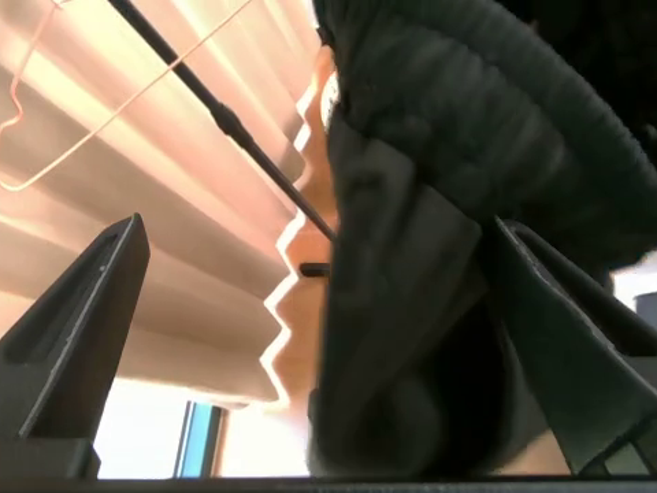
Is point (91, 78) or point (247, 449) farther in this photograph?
point (247, 449)

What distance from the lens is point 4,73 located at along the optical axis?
57.0 centimetres

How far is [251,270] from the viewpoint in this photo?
47.97 inches

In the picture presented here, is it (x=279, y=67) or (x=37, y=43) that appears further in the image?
(x=279, y=67)

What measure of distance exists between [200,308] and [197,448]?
584 millimetres

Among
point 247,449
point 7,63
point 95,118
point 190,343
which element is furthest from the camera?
point 247,449

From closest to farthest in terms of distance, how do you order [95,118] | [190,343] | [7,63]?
[7,63], [95,118], [190,343]

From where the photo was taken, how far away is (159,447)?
1.230m

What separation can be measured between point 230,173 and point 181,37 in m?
0.328

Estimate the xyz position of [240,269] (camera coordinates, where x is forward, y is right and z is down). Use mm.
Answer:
(1171, -238, 60)

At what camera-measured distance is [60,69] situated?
0.651 metres

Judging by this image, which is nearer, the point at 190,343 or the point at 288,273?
the point at 190,343

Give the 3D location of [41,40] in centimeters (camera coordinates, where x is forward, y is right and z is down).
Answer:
(61.8, -42.9, -31.0)

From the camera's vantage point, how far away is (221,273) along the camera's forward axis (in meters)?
1.099

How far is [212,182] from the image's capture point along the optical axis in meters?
1.035

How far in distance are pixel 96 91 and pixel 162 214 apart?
0.277m

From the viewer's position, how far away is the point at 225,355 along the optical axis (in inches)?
44.21

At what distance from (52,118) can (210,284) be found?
52.3 centimetres

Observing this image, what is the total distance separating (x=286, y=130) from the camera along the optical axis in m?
1.293

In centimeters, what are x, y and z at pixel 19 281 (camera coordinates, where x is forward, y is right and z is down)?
(64.2, -48.1, 5.5)

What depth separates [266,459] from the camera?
132.8 cm

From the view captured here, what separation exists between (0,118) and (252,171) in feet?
2.131

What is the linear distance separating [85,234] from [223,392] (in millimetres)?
585
